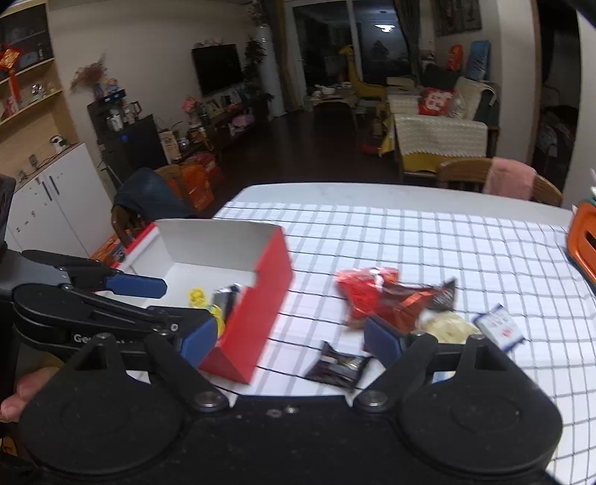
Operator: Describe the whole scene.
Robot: A black gripper reaches over a table covered with a white checked cloth, where an open red and white box stands near several wrapped packets. Behind the table is a living area with a dark floor, a wall-mounted screen, chairs and a seat with cushions. A hand is partly visible at the left edge.
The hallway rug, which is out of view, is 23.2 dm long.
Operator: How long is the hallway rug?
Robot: The hallway rug is 23.2 dm long.
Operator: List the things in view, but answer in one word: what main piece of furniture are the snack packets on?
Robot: Table
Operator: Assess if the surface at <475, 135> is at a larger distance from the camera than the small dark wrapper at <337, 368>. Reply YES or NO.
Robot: YES
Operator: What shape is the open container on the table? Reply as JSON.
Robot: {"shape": "rectangular"}
